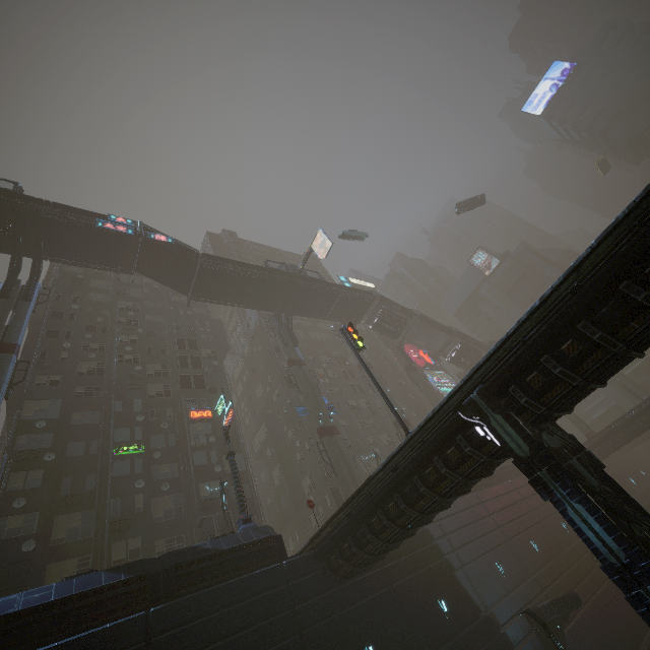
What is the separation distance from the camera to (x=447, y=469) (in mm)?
11766

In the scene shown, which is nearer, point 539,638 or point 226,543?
point 226,543

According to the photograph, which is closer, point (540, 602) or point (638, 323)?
point (638, 323)

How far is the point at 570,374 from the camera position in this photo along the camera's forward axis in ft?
30.4

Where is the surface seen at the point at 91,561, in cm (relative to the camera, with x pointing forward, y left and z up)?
(2133, 1530, -1550)

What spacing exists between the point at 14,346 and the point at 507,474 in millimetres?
42918

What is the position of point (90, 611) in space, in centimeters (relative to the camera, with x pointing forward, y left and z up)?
(1242, 895, -1097)

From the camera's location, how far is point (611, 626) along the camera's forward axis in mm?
22922

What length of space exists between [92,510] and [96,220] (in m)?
23.3

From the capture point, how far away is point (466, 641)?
17422mm

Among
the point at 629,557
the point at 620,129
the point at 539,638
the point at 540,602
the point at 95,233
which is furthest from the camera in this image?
the point at 620,129

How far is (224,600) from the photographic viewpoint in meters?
14.1

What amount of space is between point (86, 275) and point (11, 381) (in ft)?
74.4

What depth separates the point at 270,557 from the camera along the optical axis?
55.4ft

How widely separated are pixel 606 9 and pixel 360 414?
367ft

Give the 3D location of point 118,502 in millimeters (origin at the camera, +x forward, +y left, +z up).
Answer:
(23688, 15064, -12917)

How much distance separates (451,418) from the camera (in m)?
11.7

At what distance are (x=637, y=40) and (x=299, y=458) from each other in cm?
8902

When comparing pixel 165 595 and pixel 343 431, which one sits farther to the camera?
pixel 343 431

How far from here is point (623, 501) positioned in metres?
9.66

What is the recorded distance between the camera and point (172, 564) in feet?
48.3

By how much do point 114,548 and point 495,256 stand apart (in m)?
78.6

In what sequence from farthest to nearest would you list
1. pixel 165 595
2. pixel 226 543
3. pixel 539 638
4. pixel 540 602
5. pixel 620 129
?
pixel 620 129 → pixel 540 602 → pixel 539 638 → pixel 226 543 → pixel 165 595
